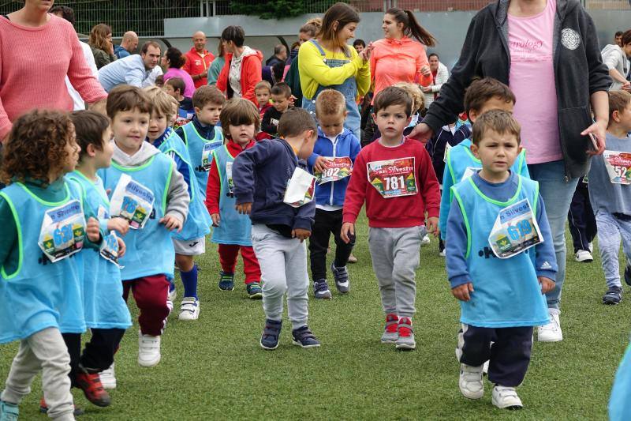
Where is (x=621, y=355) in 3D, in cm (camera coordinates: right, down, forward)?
(180, 85, 556)

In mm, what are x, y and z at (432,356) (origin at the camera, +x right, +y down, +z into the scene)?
(699, 871, 5664)

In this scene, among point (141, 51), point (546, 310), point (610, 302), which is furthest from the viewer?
point (141, 51)

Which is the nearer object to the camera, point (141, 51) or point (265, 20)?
point (141, 51)

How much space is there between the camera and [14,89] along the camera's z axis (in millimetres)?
5945

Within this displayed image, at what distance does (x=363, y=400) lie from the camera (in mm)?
4777

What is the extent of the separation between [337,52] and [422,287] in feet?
8.35

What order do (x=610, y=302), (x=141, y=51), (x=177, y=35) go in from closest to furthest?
(x=610, y=302) < (x=141, y=51) < (x=177, y=35)

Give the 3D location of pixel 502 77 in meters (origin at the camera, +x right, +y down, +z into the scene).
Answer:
(1.08, -0.77, 5.49)

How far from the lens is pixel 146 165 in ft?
16.9

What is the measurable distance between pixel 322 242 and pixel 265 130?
12.8 ft

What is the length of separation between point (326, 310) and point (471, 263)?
2.67m

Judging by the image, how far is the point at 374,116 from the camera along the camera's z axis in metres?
6.09

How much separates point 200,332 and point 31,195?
2.64m

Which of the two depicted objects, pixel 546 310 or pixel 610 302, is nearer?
pixel 546 310

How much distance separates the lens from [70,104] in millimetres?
6230

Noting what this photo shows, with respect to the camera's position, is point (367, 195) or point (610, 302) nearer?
point (367, 195)

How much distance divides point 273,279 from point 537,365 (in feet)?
5.36

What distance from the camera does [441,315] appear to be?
269 inches

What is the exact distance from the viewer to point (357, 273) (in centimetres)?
873

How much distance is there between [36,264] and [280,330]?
2.25 m

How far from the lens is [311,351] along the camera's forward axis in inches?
230

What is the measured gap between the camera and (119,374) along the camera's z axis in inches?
210
